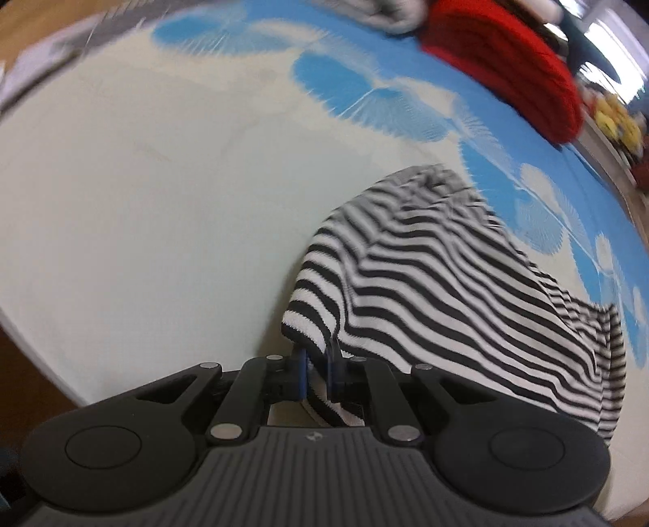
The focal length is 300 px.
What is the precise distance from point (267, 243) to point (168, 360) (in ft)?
0.395

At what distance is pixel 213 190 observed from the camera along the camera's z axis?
9.82 inches

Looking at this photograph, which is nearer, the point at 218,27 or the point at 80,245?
the point at 80,245

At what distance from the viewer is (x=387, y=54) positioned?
0.506 meters

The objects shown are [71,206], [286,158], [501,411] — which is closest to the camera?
[501,411]

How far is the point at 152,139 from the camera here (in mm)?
251

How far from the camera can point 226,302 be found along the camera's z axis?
0.704 feet

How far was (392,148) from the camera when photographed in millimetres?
345

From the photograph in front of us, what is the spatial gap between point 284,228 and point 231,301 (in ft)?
0.257

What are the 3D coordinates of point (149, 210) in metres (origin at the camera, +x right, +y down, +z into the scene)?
(-0.144, -0.052, 0.225)

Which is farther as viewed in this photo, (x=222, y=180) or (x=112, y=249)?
(x=222, y=180)

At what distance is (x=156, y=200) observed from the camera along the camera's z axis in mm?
230

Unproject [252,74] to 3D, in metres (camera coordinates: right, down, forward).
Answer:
(-0.089, -0.267, 0.341)

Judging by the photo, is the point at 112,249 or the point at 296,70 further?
the point at 296,70

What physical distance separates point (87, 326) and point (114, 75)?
34.8 cm

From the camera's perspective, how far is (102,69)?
279 mm

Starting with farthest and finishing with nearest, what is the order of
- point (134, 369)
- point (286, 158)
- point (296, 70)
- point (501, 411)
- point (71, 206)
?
point (296, 70) → point (286, 158) → point (71, 206) → point (134, 369) → point (501, 411)

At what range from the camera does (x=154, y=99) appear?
0.275 metres

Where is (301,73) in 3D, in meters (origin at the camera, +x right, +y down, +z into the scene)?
(-0.024, -0.287, 0.370)

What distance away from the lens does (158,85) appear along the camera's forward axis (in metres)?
0.287

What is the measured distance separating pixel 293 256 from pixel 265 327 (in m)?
0.064

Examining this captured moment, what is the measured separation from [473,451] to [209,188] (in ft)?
0.861

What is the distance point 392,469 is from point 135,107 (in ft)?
1.263
